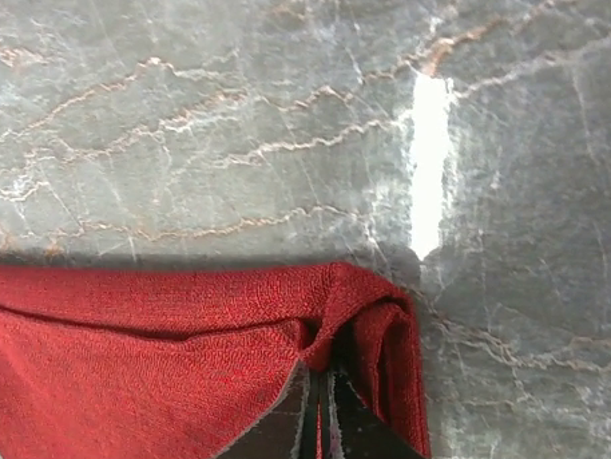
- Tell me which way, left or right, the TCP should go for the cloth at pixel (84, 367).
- left
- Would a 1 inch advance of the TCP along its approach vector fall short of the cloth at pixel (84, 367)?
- yes
